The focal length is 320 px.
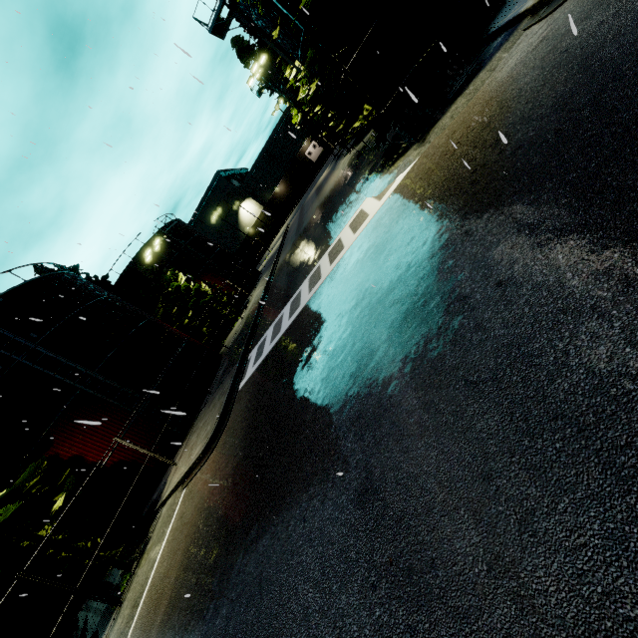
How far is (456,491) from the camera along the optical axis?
291 cm

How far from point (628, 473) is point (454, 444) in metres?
1.36

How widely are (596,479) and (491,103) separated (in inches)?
321

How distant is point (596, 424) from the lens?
7.52 feet

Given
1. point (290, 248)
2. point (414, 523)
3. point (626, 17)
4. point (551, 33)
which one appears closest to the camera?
point (414, 523)

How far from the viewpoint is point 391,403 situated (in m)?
4.40

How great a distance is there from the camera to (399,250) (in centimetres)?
712

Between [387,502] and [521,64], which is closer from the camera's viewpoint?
[387,502]

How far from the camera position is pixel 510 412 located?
288 centimetres

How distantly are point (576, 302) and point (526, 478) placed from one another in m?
1.64

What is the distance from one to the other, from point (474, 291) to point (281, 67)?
33471 millimetres

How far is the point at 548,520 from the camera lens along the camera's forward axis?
2.22 meters

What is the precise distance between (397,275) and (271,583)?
18.0 feet

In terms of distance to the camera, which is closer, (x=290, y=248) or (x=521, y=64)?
(x=521, y=64)

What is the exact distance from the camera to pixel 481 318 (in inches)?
151

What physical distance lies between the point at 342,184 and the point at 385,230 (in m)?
14.9

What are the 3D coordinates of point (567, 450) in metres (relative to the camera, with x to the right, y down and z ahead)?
(1.84, 0.97, 2.36)

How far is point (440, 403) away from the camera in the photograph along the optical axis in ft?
12.0

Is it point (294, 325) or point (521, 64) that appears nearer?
point (521, 64)

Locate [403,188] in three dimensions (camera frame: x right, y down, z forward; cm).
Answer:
(249, -384, 942)

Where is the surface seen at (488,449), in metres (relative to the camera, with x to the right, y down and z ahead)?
(1.53, 1.17, 2.87)

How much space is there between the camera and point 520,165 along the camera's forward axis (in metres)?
4.89

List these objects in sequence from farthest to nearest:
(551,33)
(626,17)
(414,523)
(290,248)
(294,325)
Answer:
(290,248) > (294,325) > (551,33) > (626,17) > (414,523)
